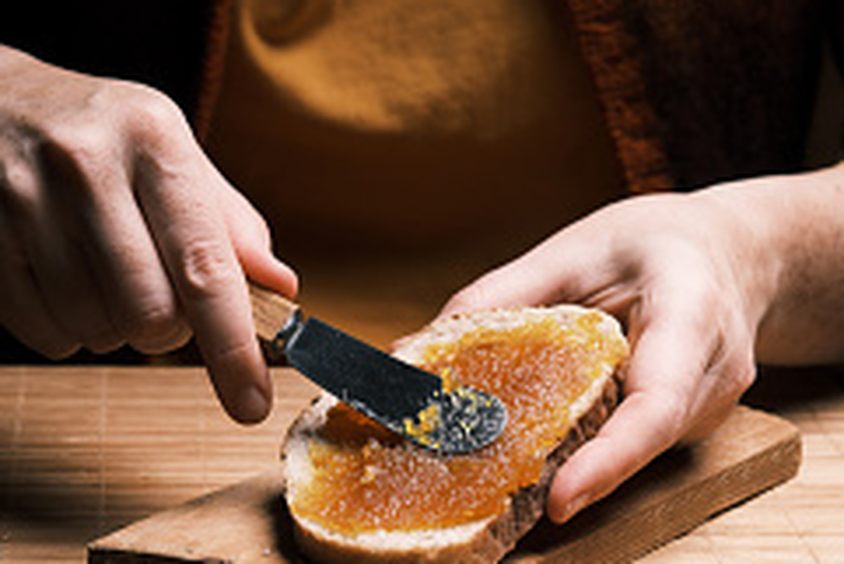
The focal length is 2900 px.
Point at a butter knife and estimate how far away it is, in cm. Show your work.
Location: (379, 380)
Endpoints: (250, 303), (495, 439)
Span in pixels = √((495 - 250)² + (439 - 303)²) = 280 px
Actual span ≈ 9.9 cm
Distance = focal length × actual span / span in pixels = 2900 × 9.9 / 280 = 102.5 cm
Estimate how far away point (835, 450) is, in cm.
111.5
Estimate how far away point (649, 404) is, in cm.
101.3
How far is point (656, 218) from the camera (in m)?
1.11
